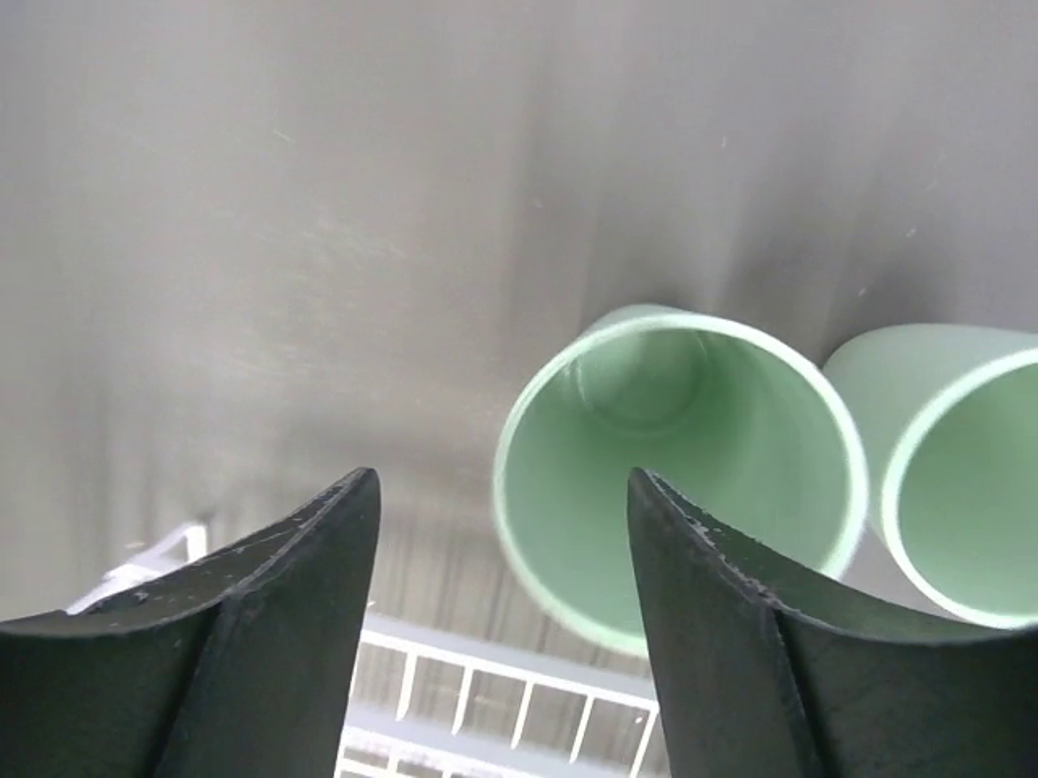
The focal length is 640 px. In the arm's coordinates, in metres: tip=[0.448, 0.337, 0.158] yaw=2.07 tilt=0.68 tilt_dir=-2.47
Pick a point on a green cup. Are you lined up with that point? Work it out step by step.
Green cup: at (693, 397)
Spot straight below the gripper: (505, 474)
Gap right in the picture ≈ 0.062 m
Gap up in the picture ≈ -0.006 m (measured parallel to the ground, though from here the point appears above the landing spot)
Picture right, in the arm's axes = (cos(yaw), sin(yaw)) = (cos(2.07), sin(2.07)) = (-0.479, 0.878)
Picture up, in the arm's axes = (-sin(yaw), cos(yaw)) = (-0.878, -0.479)
Move = gap right * picture right + gap up * picture up = 0.062 * (-0.479, 0.878) + (-0.006) * (-0.878, -0.479) = (-0.024, 0.057) m
Target = tip + move = (0.448, 0.337) + (-0.024, 0.057) = (0.424, 0.394) m
Distance to move = sqrt((-0.024)^2 + 0.057^2) = 0.062 m
Lined up (within 0.02 m)? 0.062 >= 0.02, so no
